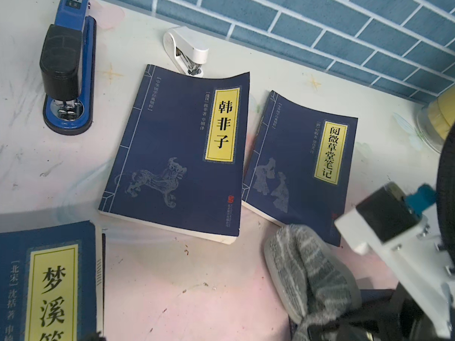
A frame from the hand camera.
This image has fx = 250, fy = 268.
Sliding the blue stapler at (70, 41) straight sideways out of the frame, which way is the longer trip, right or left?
right
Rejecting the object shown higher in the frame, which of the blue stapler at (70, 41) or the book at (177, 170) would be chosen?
the book
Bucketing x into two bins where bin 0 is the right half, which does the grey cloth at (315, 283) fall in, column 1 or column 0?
column 0
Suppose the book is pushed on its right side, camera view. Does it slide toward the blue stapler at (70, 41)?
yes
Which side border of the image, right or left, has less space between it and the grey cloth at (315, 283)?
right
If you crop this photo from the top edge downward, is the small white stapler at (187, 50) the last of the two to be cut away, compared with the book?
no
